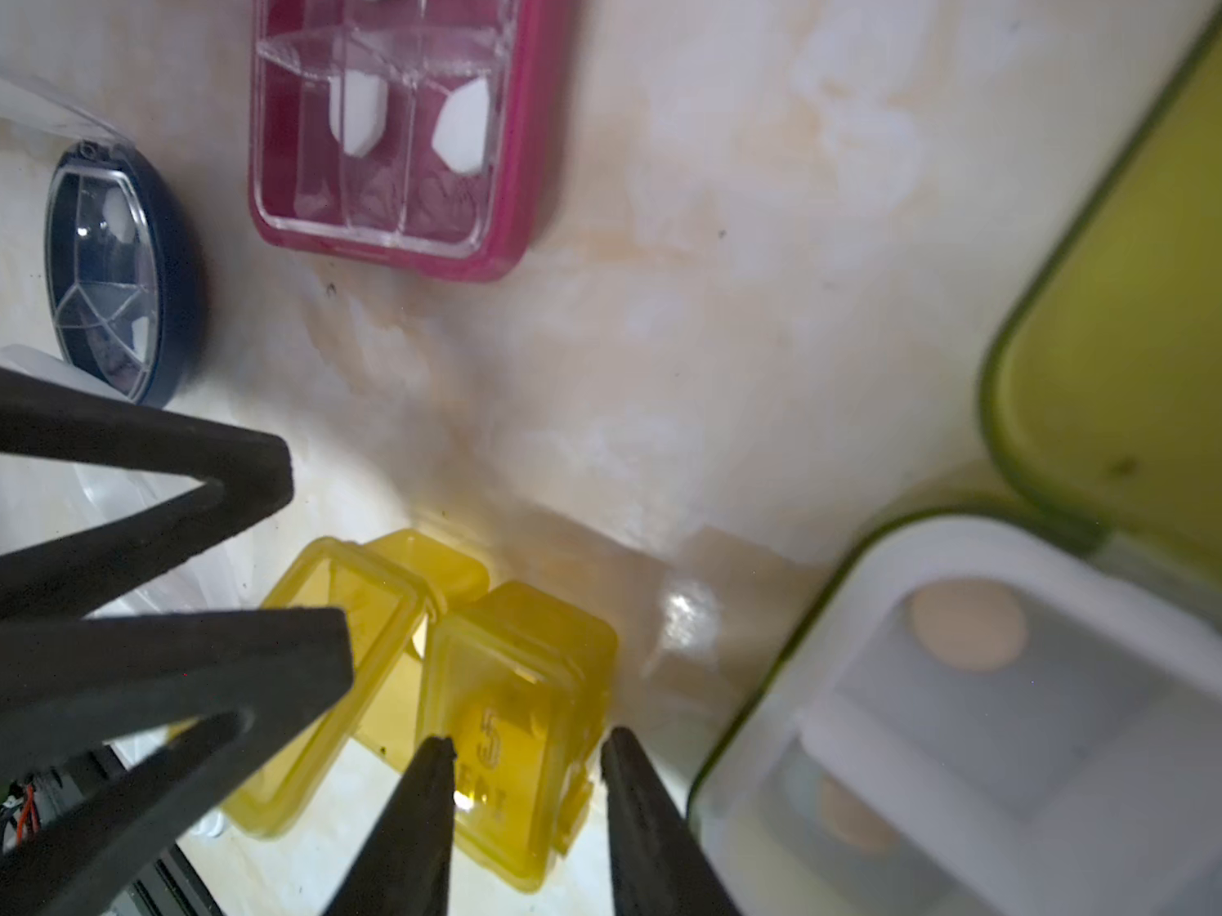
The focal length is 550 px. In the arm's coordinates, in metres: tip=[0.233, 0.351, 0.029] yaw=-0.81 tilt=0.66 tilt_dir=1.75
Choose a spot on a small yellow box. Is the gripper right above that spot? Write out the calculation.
Small yellow box: at (517, 677)
Spot straight below the gripper: (535, 773)
Gap right in the picture ≈ -0.002 m
Gap up in the picture ≈ 0.017 m
Picture right, in the arm's axes = (cos(yaw), sin(yaw)) = (cos(-0.81), sin(-0.81)) = (0.689, -0.724)
Picture up, in the arm's axes = (-sin(yaw), cos(yaw)) = (0.724, 0.689)
Move = gap right * picture right + gap up * picture up = -0.002 * (0.689, -0.724) + 0.017 * (0.724, 0.689) = (0.011, 0.013) m
Goal = tip + move = (0.233, 0.351) + (0.011, 0.013) = (0.244, 0.364) m
Length of the move = sqrt(0.011^2 + 0.013^2) = 0.017 m
Lined up (within 0.02 m)? 0.017 < 0.02, so yes
